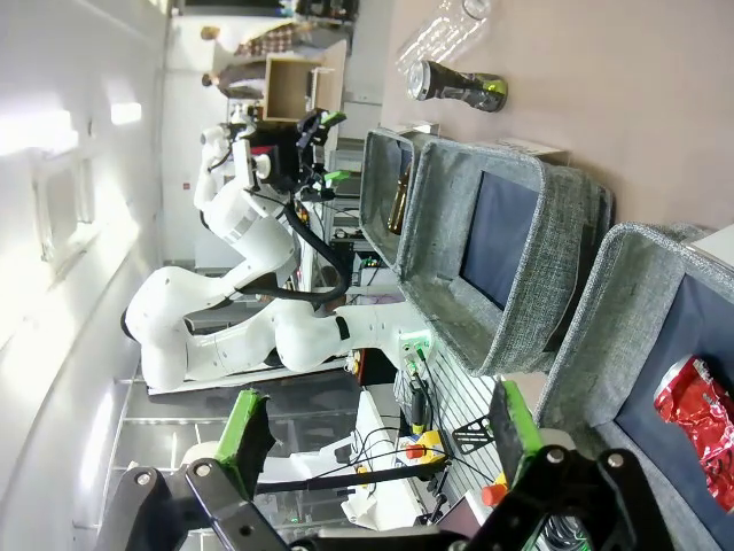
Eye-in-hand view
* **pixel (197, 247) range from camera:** 4.9 m
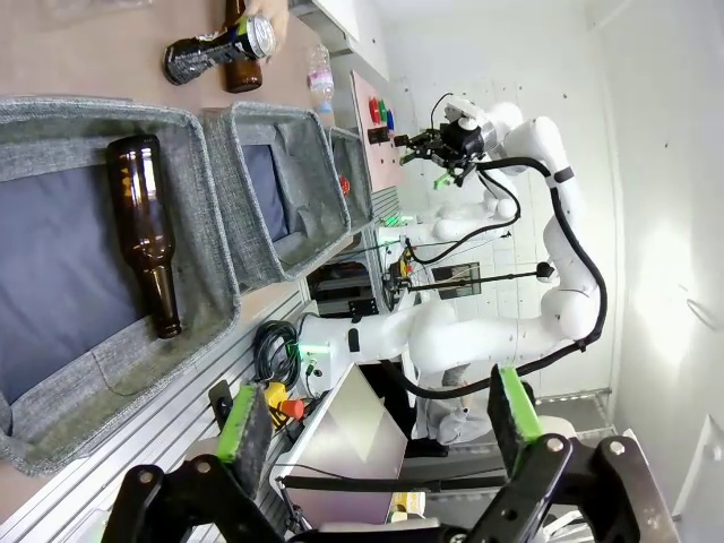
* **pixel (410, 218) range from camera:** 2.6 m
